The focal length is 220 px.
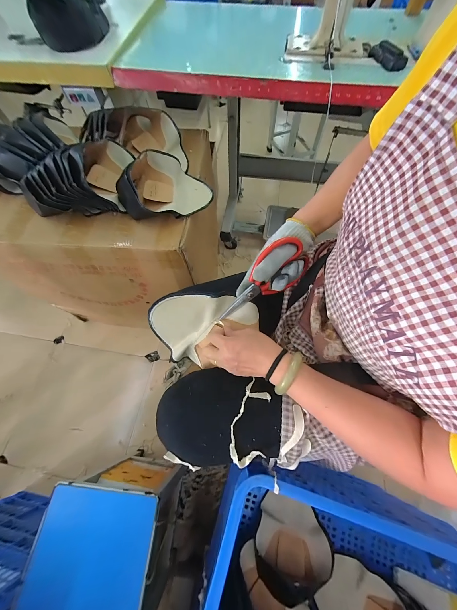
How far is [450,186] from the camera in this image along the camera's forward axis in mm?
159

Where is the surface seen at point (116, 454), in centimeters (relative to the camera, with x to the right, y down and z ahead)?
(-43.8, 58.0, 86.0)

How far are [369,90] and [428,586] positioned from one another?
1.193m

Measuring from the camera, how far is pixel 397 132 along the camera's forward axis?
0.192m

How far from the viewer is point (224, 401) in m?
0.334

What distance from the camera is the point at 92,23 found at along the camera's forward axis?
634mm

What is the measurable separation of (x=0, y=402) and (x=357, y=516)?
1.349m

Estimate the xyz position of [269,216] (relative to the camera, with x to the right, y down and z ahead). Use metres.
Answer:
(0.228, -0.494, 1.229)

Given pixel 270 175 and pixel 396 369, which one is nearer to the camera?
pixel 396 369

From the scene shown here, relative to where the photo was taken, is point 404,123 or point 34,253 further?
point 34,253

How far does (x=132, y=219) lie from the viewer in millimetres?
558

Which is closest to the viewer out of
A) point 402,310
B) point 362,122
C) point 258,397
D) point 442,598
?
point 402,310

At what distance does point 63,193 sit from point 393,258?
0.643 m

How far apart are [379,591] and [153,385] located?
0.870 metres

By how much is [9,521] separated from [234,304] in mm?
965

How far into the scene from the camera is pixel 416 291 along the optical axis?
0.179 meters

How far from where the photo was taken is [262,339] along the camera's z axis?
0.336m

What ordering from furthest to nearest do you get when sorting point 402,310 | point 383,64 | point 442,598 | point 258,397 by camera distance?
1. point 383,64
2. point 442,598
3. point 258,397
4. point 402,310

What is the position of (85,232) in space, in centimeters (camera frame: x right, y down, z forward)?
(-35.5, -17.9, 55.0)

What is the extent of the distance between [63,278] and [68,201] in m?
0.252

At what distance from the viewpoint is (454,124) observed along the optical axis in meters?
0.161

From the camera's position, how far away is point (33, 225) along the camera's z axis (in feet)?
1.823

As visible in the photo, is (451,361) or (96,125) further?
(96,125)
